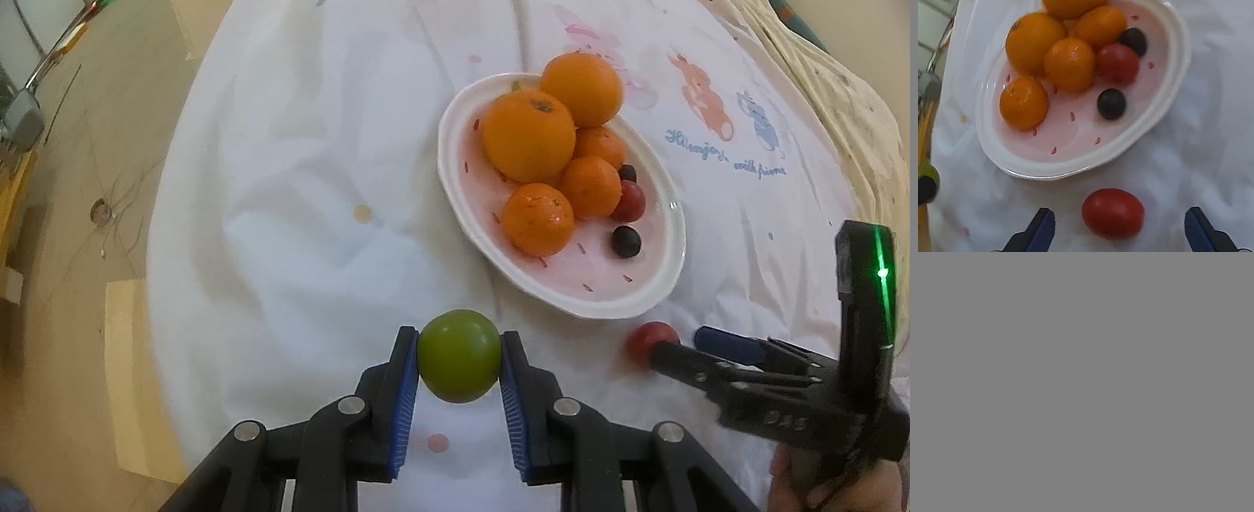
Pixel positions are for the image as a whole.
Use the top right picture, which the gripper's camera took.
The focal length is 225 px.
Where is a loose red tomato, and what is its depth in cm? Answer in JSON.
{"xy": [1113, 213], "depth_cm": 12.6}
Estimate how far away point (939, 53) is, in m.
1.557
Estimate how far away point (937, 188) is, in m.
0.133
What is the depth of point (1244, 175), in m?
0.119
